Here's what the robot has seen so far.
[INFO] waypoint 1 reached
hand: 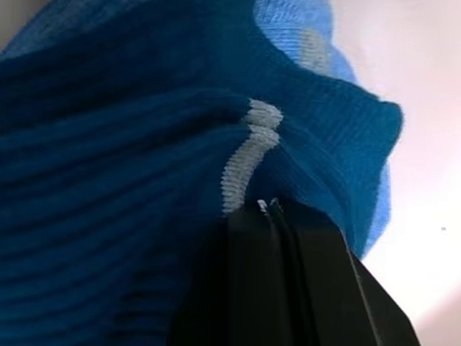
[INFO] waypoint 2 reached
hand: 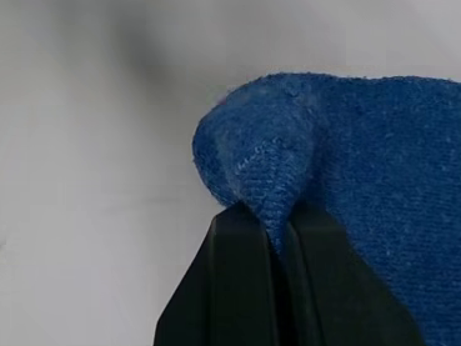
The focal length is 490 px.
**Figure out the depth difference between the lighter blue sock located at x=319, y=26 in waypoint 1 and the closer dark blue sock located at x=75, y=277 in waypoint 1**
about 5.5 centimeters

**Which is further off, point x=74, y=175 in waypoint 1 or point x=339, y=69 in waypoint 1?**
point x=339, y=69 in waypoint 1

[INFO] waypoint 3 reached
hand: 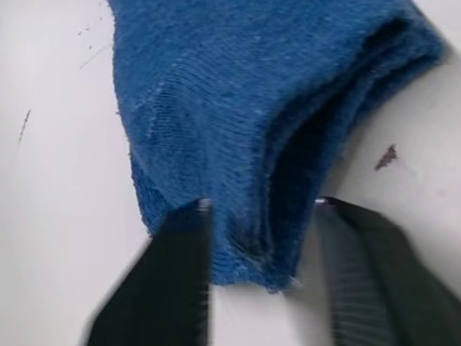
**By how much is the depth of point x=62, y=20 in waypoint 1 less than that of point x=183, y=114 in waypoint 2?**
6.9 centimeters

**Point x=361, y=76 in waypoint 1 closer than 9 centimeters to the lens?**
no

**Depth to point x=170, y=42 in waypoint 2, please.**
about 17.4 centimeters

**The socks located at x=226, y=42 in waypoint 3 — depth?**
about 11.7 centimeters

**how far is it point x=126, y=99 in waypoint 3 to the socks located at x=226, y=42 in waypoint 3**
about 3.4 centimeters

